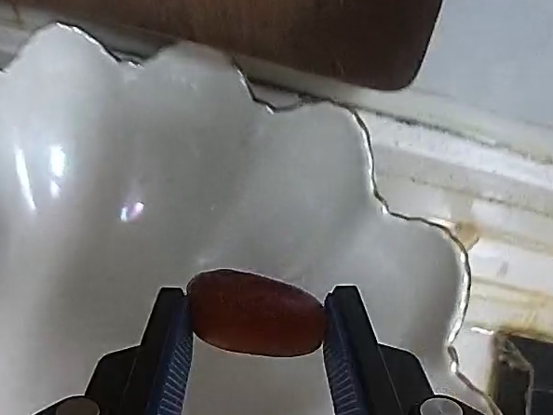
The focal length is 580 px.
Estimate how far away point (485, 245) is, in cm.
24.8
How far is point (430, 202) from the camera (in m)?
0.247
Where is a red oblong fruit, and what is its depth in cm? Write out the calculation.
Pixel: (256, 314)
Endpoints: (249, 355), (262, 276)
Span in pixels = sqrt((262 - 249)^2 + (355 - 276)^2) = 80 px
Physical span: about 1.7 cm
Depth = focal length * physical span / span in pixels = 580 * 1.7 / 80 = 12.3 cm
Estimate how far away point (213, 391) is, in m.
0.201
